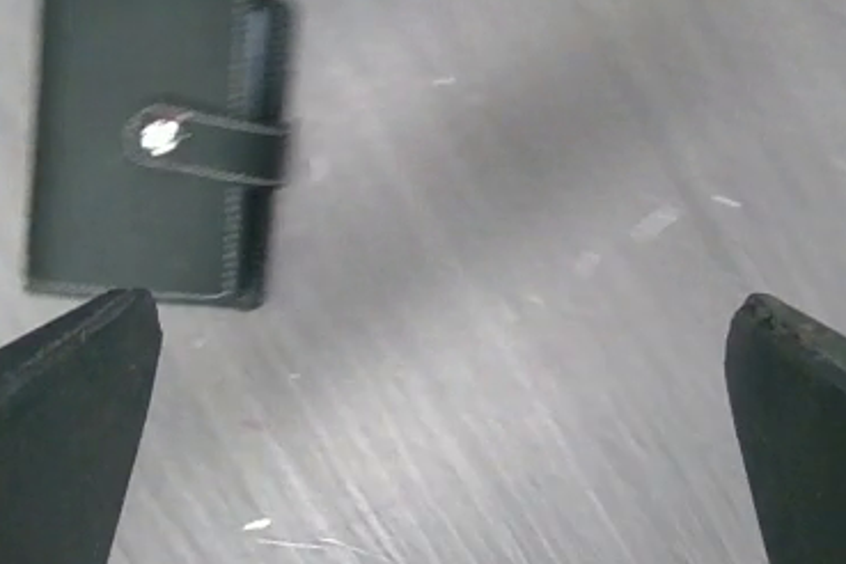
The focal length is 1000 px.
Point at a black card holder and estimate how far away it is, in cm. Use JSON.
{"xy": [163, 37], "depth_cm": 30.4}
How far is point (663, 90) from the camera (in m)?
0.332
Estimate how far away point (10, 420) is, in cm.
10.1
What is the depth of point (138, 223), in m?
0.308
